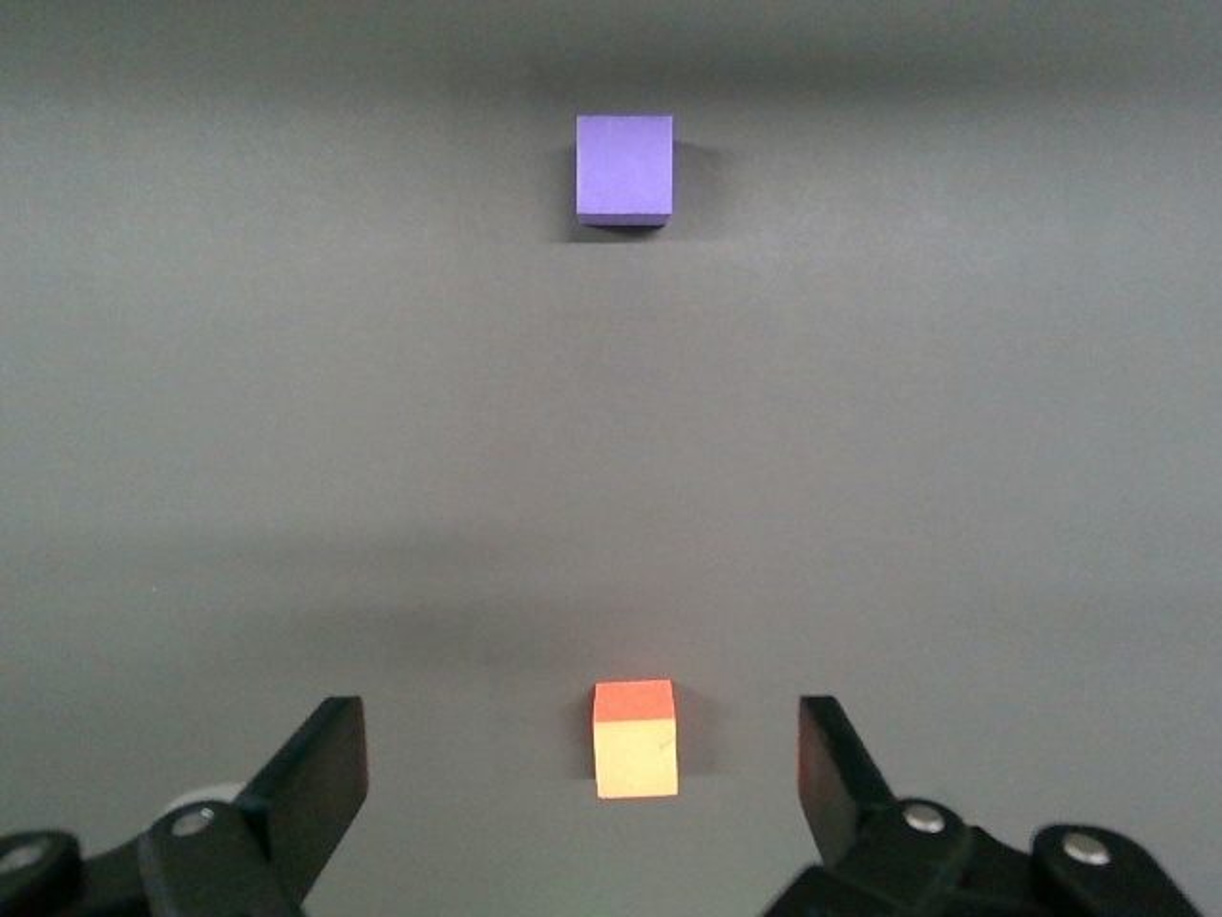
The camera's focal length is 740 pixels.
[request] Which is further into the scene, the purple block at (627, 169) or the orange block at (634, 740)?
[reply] the orange block
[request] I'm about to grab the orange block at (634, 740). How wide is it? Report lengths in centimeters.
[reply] around 6.2 cm
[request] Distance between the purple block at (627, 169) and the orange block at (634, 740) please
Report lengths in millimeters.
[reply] around 400 mm
